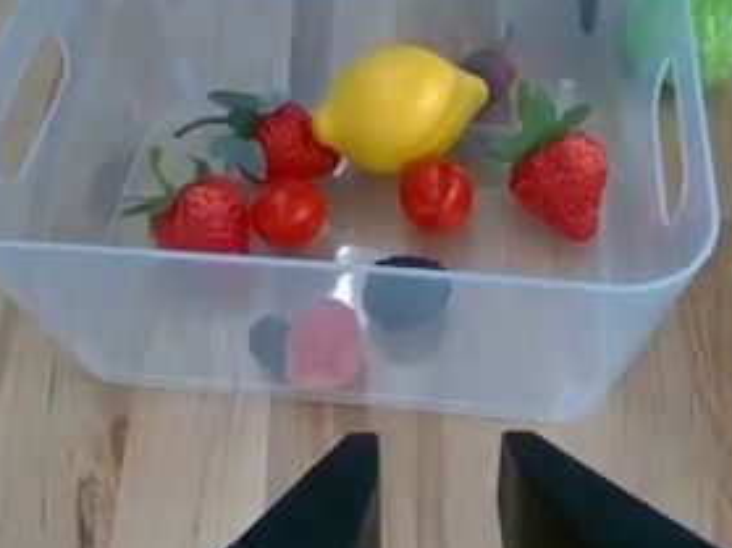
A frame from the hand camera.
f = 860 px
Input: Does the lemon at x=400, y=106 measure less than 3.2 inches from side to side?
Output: Yes
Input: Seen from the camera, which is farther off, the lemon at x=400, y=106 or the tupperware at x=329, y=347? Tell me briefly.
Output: The lemon, I'd say.
